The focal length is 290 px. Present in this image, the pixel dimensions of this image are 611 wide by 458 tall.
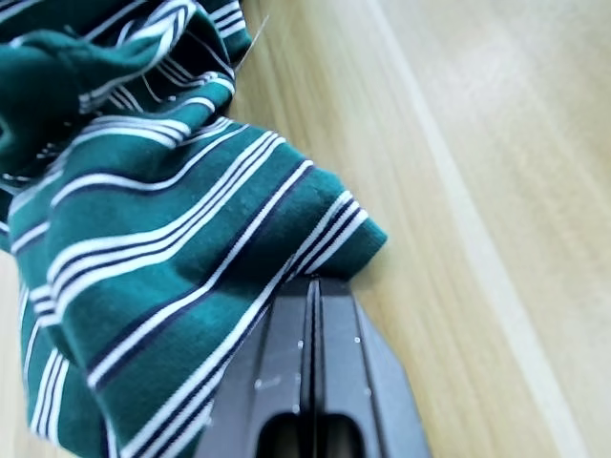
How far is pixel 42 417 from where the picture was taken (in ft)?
0.323

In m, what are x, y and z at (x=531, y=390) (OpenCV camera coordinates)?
(0.056, 0.036, 0.073)

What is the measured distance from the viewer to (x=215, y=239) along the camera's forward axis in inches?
3.64

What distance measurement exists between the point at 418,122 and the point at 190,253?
9.2 cm

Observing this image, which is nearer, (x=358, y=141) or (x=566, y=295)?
(x=566, y=295)

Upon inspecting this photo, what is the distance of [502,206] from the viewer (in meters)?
0.087

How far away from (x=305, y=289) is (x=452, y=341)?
4.5cm

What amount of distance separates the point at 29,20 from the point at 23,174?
6.6 centimetres

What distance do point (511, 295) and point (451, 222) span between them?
2.7 cm

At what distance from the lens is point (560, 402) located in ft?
0.228

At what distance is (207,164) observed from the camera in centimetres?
10.4

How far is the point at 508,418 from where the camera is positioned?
0.240 feet

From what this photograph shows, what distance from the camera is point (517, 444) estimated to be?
7.1cm

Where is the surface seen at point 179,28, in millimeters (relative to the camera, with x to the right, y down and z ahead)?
(-52, -88, 115)

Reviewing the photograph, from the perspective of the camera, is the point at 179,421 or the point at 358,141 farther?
the point at 358,141

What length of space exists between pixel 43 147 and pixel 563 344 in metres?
0.175

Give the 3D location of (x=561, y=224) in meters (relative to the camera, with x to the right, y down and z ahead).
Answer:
(0.069, -0.007, 0.079)

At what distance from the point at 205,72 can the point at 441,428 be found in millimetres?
164

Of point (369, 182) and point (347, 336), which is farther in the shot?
point (369, 182)

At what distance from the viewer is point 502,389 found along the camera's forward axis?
0.247 ft

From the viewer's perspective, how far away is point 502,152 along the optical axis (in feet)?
0.298
